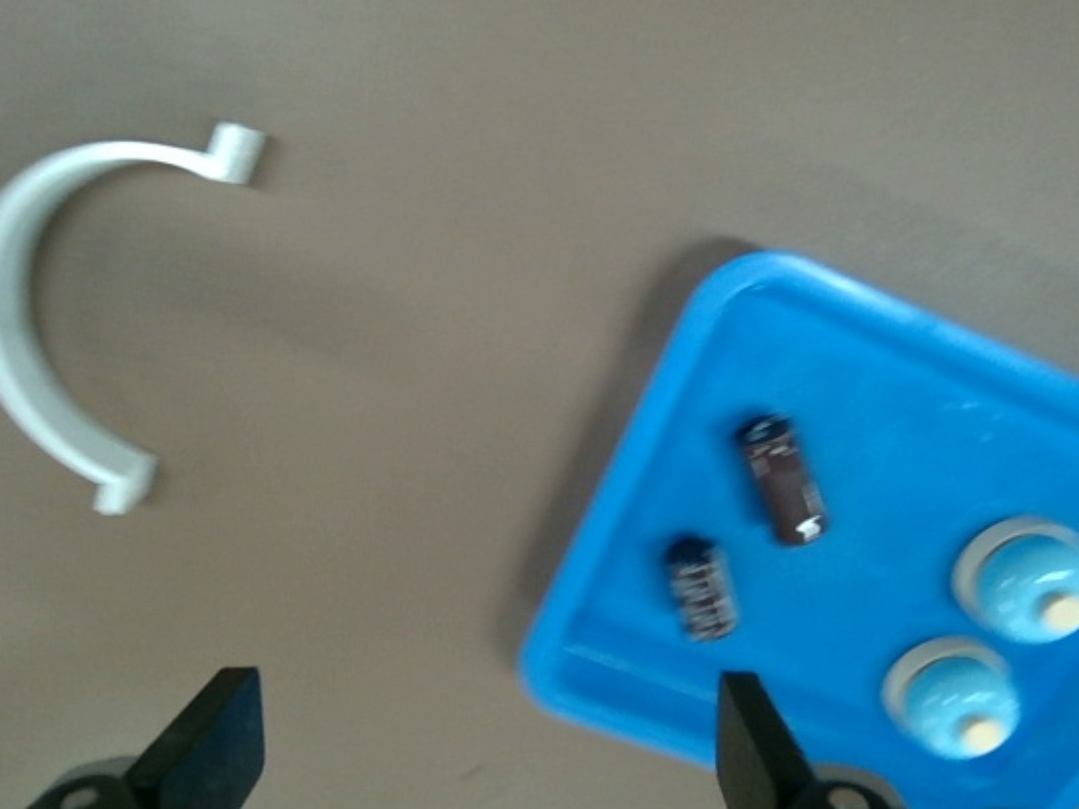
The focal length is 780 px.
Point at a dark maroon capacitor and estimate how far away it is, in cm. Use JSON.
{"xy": [768, 442], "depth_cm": 36.3}
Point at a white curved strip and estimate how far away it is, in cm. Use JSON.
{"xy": [26, 390], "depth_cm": 36.5}
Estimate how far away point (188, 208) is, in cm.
35.4
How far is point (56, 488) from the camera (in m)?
0.401
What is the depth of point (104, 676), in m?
0.439
